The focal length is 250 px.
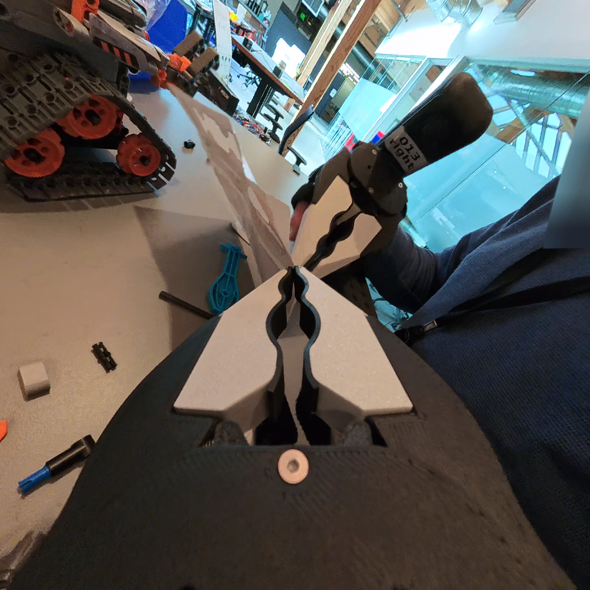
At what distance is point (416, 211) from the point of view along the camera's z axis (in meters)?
2.933

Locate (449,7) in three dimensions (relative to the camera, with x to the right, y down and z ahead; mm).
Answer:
(1959, -3658, 3147)

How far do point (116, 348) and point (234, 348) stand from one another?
0.349 feet

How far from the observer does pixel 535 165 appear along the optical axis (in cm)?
253.0

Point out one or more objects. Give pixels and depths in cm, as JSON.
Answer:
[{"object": "table", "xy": [96, 255], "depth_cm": 17.1}, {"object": "black axle", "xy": [185, 304], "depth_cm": 18.5}, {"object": "black-and-blue pin", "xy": [54, 463], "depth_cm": 10.1}, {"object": "grey block", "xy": [33, 378], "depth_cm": 11.2}, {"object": "sheet", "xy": [242, 191], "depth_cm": 14.6}, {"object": "black connector", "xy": [104, 357], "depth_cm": 13.5}]

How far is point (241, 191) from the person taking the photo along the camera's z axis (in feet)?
0.482

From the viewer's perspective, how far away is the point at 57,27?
0.459ft

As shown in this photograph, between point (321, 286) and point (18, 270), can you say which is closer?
point (321, 286)

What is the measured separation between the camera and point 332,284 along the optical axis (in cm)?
31.7

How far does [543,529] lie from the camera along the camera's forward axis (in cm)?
15.9

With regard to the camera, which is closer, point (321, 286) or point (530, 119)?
point (321, 286)

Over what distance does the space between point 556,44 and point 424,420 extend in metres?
3.553

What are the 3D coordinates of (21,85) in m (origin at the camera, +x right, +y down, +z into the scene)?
(-0.155, -0.119, 0.140)

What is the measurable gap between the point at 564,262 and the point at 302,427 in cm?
26.1

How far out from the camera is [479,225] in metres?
2.435

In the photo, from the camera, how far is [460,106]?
0.163 metres

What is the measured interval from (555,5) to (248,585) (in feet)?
13.381

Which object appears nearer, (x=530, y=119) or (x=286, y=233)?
(x=286, y=233)
